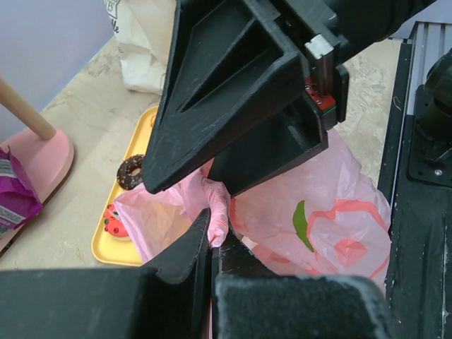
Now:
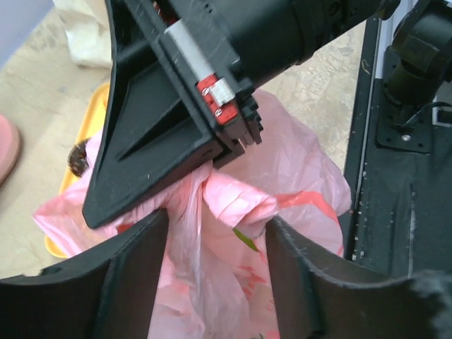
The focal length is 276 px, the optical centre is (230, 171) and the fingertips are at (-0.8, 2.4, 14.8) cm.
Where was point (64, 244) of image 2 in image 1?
[133, 232]
